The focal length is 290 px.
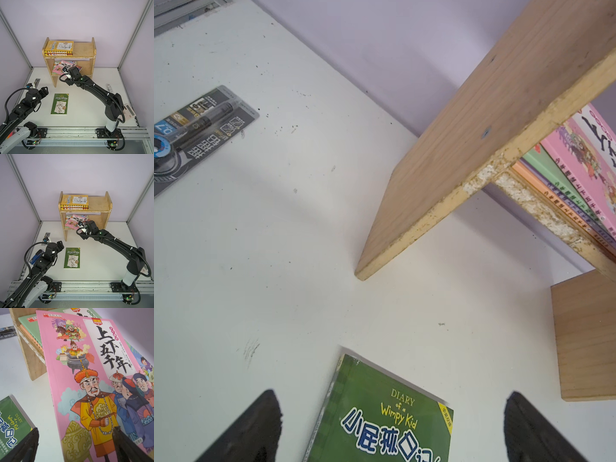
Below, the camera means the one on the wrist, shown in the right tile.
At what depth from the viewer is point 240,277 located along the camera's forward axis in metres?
0.285

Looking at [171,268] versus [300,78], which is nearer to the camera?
[171,268]

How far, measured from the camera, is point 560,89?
15.5cm

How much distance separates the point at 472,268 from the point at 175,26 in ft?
1.698

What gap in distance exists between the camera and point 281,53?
0.459 m

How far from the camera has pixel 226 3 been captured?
446 millimetres

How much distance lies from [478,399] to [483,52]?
476mm

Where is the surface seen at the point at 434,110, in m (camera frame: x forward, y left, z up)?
(0.537, -0.092, 0.208)

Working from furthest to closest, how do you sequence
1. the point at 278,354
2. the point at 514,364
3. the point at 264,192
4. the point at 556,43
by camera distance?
the point at 514,364, the point at 264,192, the point at 278,354, the point at 556,43

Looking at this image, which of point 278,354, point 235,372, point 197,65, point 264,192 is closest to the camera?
point 235,372

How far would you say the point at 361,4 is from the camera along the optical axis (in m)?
0.458

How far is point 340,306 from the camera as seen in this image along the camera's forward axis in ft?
1.066

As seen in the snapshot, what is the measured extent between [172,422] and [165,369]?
1.43 inches

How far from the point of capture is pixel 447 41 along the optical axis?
45.9cm

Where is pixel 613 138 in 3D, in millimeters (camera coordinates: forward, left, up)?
(295, -237, 89)

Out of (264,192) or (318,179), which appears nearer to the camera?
(264,192)

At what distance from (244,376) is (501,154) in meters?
0.265

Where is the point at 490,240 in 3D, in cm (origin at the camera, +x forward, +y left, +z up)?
(53.6, -19.9, -1.7)

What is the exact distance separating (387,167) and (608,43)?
349 millimetres

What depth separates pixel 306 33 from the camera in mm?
509

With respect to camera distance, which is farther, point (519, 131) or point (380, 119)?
point (380, 119)

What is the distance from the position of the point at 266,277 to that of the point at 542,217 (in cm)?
25.9

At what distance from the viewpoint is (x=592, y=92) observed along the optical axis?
0.147 metres
